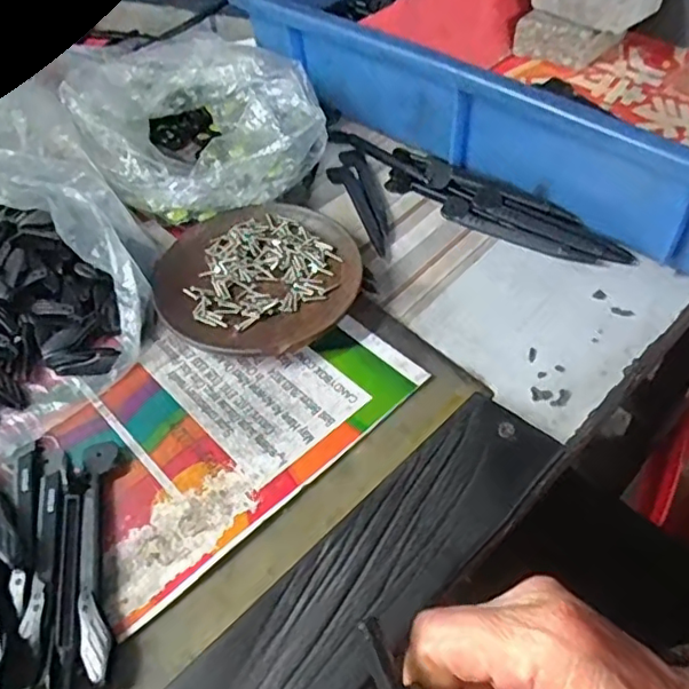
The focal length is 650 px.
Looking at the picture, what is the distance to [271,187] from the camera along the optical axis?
1.352 feet

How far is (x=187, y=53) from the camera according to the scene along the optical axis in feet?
1.522

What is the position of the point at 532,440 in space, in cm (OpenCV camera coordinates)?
(8.6, 4.4, 29.5)

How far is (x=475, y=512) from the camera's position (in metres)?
0.274

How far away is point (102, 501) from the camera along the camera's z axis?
11.41 inches

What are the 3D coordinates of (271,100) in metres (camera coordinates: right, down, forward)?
(-0.049, -0.164, 0.433)

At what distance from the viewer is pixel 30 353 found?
346 millimetres

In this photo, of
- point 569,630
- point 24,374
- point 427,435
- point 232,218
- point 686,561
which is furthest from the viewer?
point 686,561

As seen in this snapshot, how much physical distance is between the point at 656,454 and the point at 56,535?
799 millimetres

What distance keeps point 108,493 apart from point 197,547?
0.052m

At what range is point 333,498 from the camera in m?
0.287

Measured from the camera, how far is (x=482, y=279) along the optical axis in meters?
0.381

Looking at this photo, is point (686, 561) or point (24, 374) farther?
point (686, 561)

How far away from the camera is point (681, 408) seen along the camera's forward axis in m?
0.815

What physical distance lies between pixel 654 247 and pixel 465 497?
0.203 m

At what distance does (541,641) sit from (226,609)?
125mm

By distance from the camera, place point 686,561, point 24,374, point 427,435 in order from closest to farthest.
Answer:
point 427,435, point 24,374, point 686,561

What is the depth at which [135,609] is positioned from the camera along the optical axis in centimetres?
25.8

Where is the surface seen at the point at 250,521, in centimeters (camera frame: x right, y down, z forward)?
(-4.1, 7.7, 28.1)

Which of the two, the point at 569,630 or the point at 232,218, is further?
the point at 232,218

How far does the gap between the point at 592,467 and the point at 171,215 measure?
71.4 centimetres

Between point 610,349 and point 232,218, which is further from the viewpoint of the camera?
point 232,218

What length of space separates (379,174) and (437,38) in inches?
5.72
